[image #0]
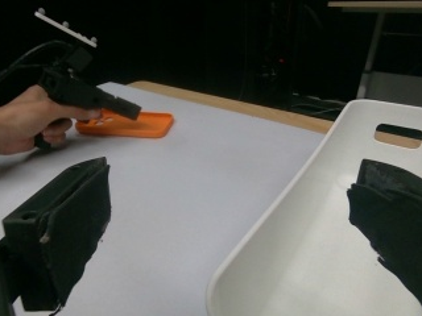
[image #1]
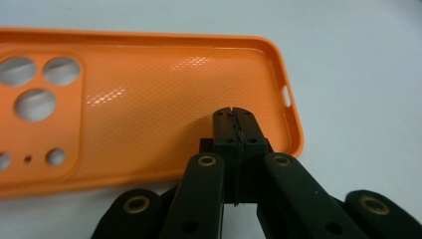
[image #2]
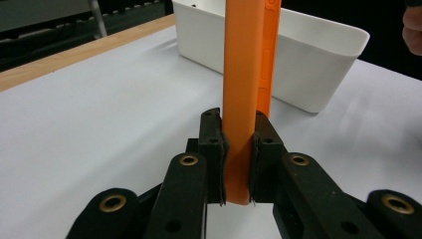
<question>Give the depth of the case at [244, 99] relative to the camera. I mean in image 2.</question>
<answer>0.081 meters</answer>
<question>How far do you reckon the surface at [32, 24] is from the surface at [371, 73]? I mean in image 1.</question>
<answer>0.227 meters</answer>
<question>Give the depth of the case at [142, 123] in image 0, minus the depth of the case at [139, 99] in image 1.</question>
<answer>0.381 meters</answer>
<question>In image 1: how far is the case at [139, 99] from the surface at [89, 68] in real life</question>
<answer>0.029 meters</answer>
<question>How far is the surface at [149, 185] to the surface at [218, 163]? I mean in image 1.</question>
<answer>0.040 meters</answer>
